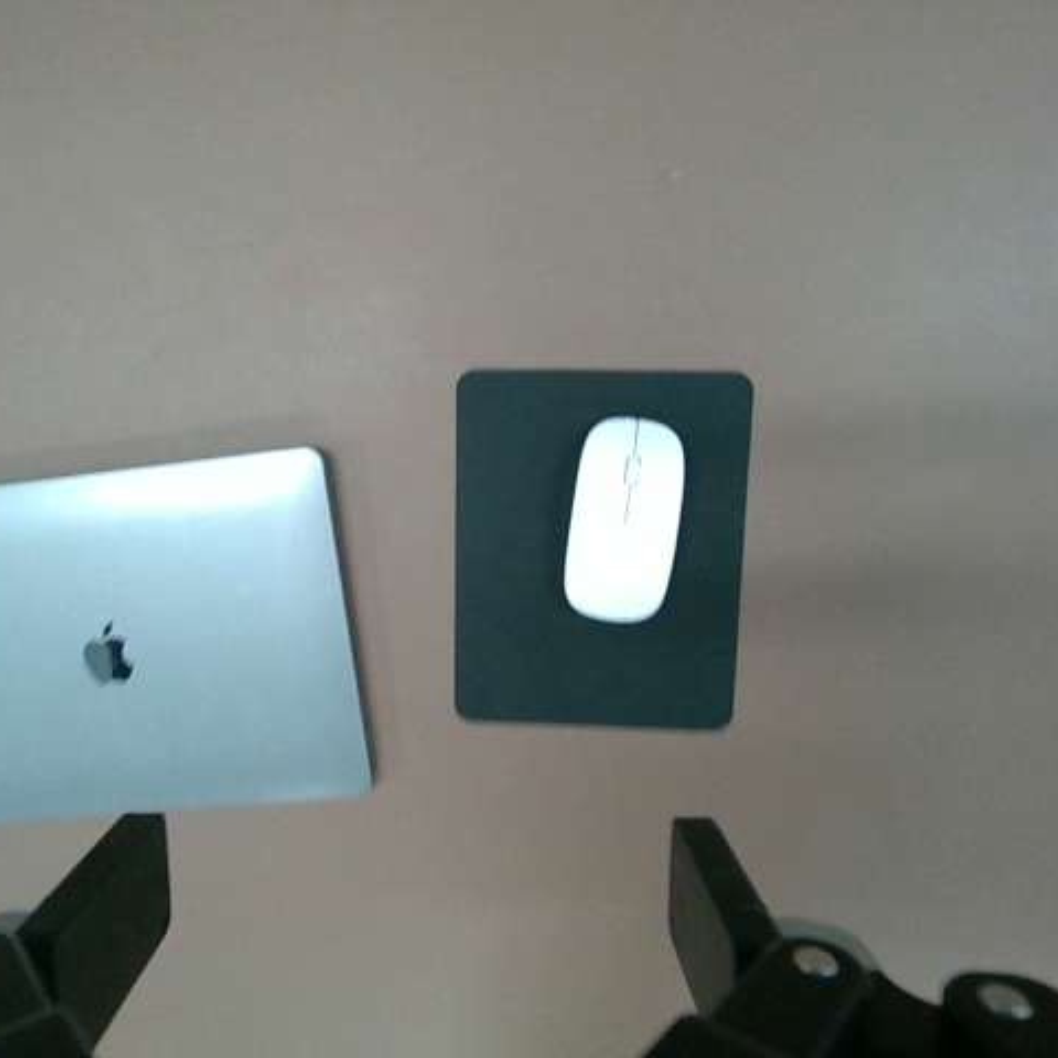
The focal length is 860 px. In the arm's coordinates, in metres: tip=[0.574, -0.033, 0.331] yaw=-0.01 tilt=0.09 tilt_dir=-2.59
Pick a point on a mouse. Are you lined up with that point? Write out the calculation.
Mouse: at (624, 527)
Going straight down, the gripper lands at: (500, 564)
Error right in the picture ≈ 0.070 m
Error up in the picture ≈ 0.024 m
Picture right, in the arm's axes = (cos(yaw), sin(yaw)) = (cos(-0.01), sin(-0.01)) = (1.000, -0.010)
Picture up, in the arm's axes = (-sin(yaw), cos(yaw)) = (0.010, 1.000)
Move = error right * picture right + error up * picture up = 0.070 * (1.000, -0.010) + 0.024 * (0.010, 1.000) = (0.070, 0.023) m
Target = tip + move = (0.574, -0.033) + (0.070, 0.023) = (0.644, -0.010) m
Length of the move = sqrt(0.070^2 + 0.023^2) = 0.074 m
Lined up (within 0.02 m)? 0.074 >= 0.02, so no
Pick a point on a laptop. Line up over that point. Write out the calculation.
Laptop: at (120, 640)
Going straight down, the gripper lands at: (500, 564)
Error right in the picture ≈ -0.232 m
Error up in the picture ≈ -0.044 m
Picture right, in the arm's axes = (cos(yaw), sin(yaw)) = (cos(-0.01), sin(-0.01)) = (1.000, -0.010)
Picture up, in the arm's axes = (-sin(yaw), cos(yaw)) = (0.010, 1.000)
Move = error right * picture right + error up * picture up = -0.232 * (1.000, -0.010) + (-0.044) * (0.010, 1.000) = (-0.232, -0.042) m
Target = tip + move = (0.574, -0.033) + (-0.232, -0.042) = (0.342, -0.075) m
Length of the move = sqrt((-0.232)^2 + (-0.042)^2) = 0.236 m
Lined up before moving (within 0.02 m)? 0.236 >= 0.02, so no
